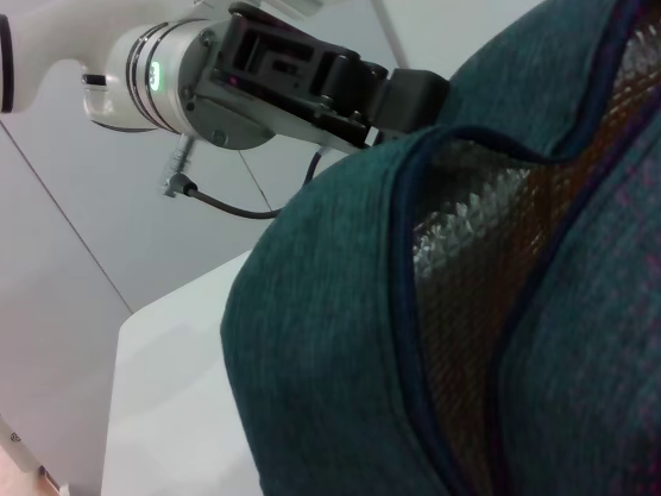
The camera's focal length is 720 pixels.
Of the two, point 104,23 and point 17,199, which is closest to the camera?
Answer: Point 104,23.
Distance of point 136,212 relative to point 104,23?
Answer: About 1.06m.
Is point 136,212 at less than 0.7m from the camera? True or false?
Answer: False.
